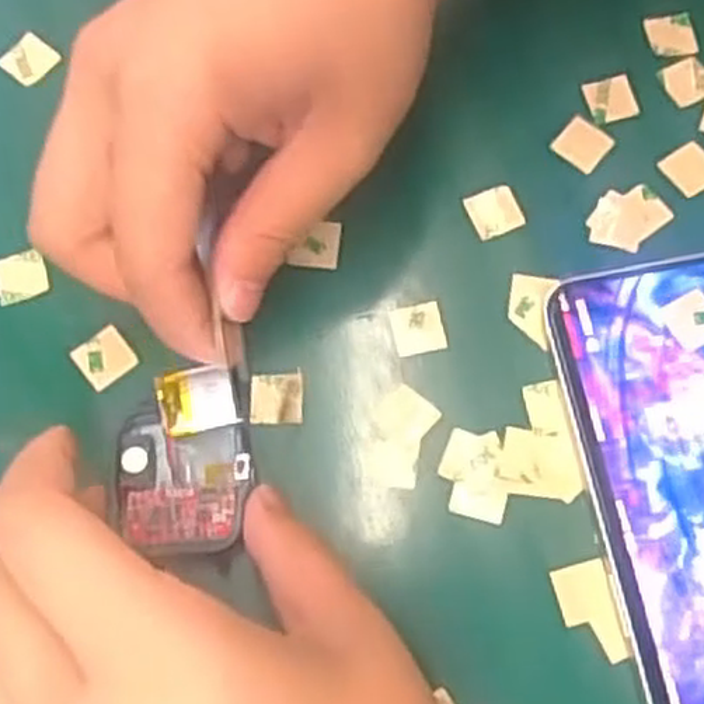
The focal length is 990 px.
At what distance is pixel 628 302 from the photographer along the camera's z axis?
11.32 inches

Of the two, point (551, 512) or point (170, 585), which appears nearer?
point (170, 585)

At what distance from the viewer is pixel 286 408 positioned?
11.32 inches

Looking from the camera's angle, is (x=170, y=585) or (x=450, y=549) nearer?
(x=170, y=585)

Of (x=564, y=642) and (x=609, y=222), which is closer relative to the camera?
(x=564, y=642)

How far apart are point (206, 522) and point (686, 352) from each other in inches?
5.65

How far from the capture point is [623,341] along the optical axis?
0.930 ft

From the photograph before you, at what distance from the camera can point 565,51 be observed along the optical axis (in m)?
0.33

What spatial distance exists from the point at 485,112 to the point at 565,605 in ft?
0.51

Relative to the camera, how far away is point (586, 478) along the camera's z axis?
0.27 meters

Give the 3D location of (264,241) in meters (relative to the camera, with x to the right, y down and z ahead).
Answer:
(-0.023, -0.029, 0.263)

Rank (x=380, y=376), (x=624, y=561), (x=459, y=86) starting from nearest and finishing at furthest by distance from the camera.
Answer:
(x=624, y=561)
(x=380, y=376)
(x=459, y=86)

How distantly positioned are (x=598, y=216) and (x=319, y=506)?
0.12 m

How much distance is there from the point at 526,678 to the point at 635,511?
54 mm

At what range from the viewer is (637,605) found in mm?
259

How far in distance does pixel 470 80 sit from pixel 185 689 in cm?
21.2

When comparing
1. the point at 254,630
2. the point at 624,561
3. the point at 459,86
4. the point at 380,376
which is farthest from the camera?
the point at 459,86

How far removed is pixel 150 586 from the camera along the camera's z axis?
0.21m

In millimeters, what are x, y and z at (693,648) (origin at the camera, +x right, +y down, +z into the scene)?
(89, 77, 255)

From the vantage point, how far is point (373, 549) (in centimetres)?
27.4

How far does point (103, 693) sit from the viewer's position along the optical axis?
0.20m

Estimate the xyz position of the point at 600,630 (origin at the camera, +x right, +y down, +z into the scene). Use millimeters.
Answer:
(68, 75, 265)

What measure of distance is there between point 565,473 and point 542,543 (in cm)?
2.1
